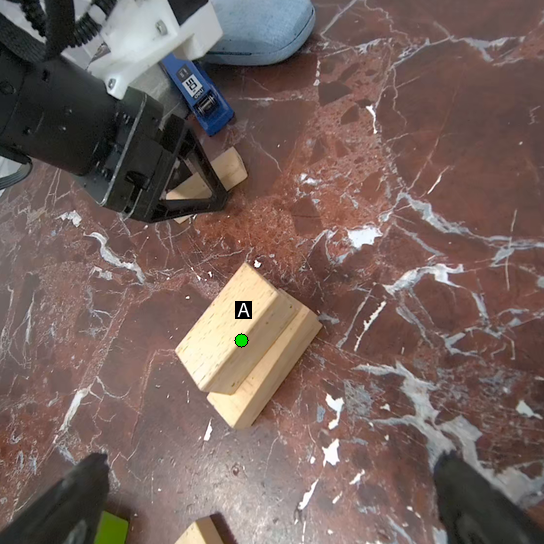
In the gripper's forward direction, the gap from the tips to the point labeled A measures 7.3 centimeters.
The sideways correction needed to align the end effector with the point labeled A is 1.1 centimeters to the left.
